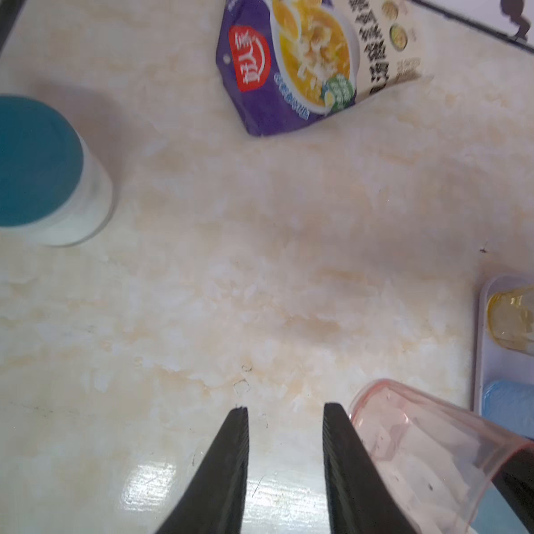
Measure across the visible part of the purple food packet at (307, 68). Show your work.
Physical size: about 22.7 cm
Edge pixels: (217, 68), (419, 68)
Size in the image = 419 - 217 = 202 px
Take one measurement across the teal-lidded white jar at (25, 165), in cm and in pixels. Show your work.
Physical size: about 8.3 cm
Edge pixels: (2, 229), (48, 105)
Size in the image = sqrt((48 - 2)^2 + (229 - 105)^2) = 132 px
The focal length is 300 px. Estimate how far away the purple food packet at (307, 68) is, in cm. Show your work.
Depth = focal length * physical size / size in the image = 300 * 22.7 / 202 = 33.7 cm
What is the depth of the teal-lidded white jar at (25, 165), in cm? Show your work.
Depth = focal length * physical size / size in the image = 300 * 8.3 / 132 = 18.9 cm
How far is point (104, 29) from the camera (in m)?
0.305
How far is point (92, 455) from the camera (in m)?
0.241
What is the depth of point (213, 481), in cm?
6.4
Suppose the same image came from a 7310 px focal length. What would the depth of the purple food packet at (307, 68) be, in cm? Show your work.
Depth = focal length * physical size / size in the image = 7310 * 22.7 / 202 = 821.5 cm
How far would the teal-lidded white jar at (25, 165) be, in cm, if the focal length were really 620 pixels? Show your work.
Depth = focal length * physical size / size in the image = 620 * 8.3 / 132 = 39.0 cm
